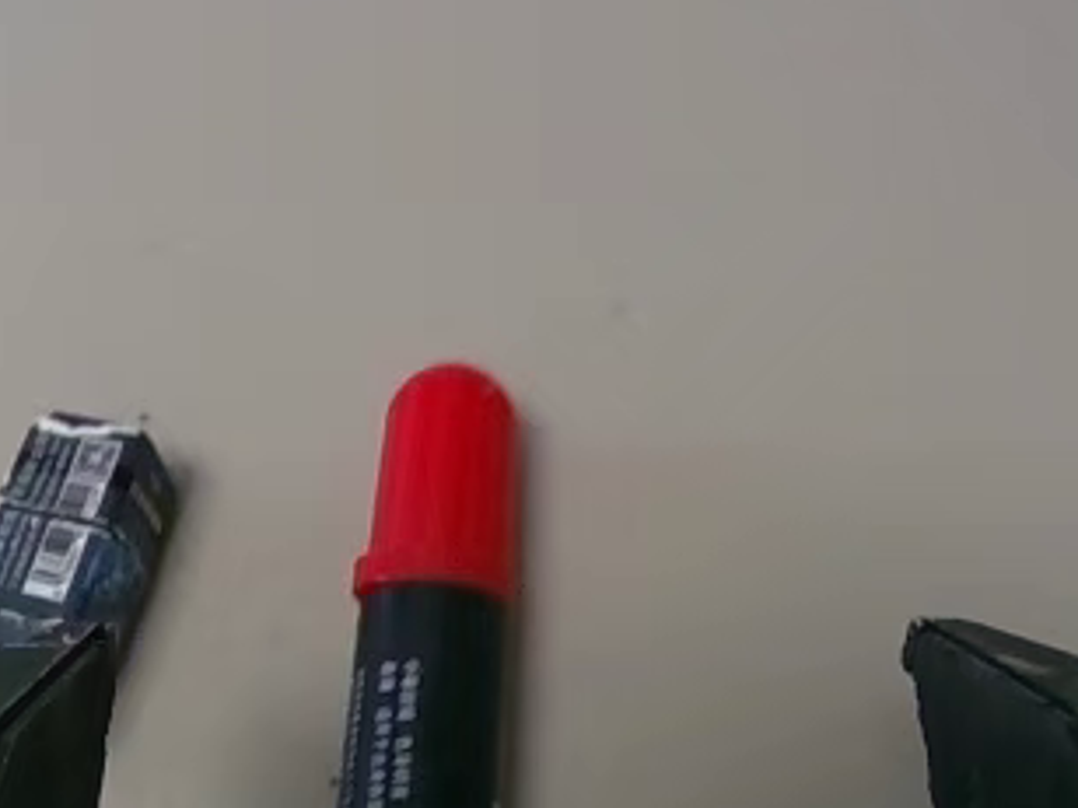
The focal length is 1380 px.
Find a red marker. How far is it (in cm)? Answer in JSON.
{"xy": [414, 771], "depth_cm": 14.3}
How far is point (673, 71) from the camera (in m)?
0.20
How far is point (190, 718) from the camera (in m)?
0.16
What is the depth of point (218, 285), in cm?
19.2
